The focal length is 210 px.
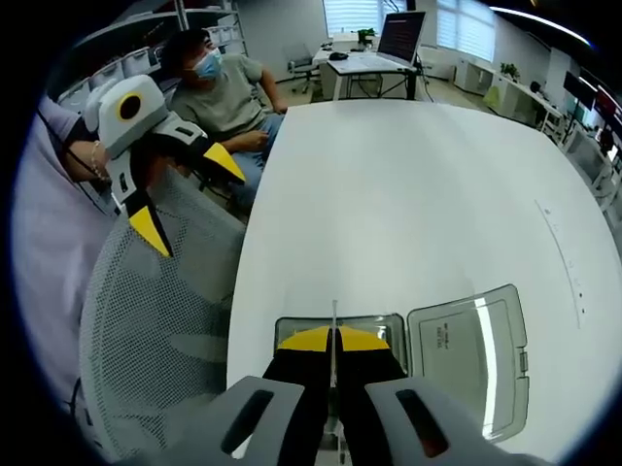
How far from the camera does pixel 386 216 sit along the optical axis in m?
0.278

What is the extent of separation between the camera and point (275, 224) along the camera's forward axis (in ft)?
0.961

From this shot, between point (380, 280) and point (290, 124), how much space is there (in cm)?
45.2

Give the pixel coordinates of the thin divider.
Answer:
(334, 320)

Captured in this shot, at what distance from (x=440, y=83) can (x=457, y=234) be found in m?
4.802

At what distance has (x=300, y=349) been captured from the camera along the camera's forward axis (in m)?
0.086

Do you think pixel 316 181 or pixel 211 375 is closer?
pixel 211 375

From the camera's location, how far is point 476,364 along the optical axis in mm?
117

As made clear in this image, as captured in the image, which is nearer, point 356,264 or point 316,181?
point 356,264

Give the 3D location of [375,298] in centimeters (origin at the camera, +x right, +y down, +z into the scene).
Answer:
(5.5, 6.9, 21.9)

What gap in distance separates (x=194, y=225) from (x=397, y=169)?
33.1 centimetres

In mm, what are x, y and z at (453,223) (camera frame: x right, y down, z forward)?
(186, -19, 259)

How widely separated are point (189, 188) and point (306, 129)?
0.324 meters

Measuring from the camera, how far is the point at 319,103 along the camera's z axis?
0.550m

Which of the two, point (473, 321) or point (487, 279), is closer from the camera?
point (473, 321)

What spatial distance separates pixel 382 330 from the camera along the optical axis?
0.533ft

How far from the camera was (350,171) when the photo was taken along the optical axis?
1.114 ft

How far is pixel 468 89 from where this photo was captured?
256.0cm
